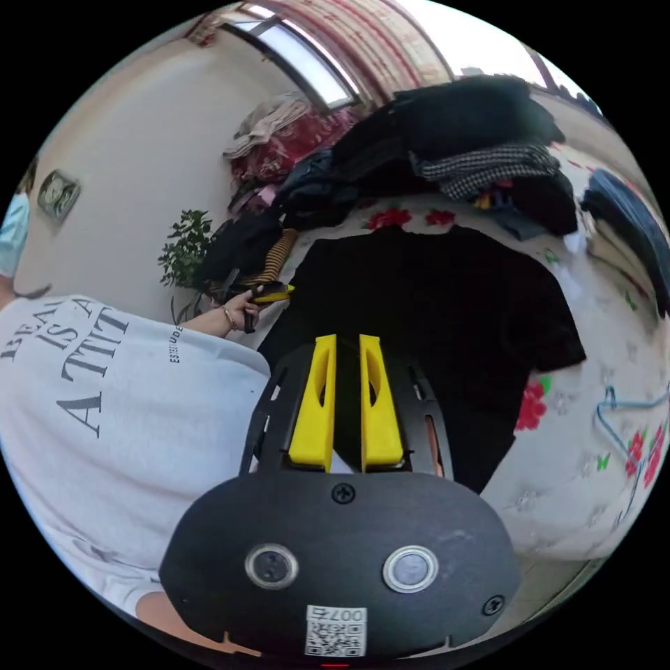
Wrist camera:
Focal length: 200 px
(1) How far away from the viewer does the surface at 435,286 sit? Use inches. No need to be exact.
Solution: Approx. 16 in.
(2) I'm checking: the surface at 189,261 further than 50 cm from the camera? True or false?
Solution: True.
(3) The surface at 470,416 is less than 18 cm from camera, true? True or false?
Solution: False.
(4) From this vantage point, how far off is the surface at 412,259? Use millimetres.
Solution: Approx. 477 mm.
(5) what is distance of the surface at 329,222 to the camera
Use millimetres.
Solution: Approx. 767 mm.
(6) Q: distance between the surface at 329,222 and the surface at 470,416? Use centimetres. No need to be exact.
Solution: Approx. 85 cm.
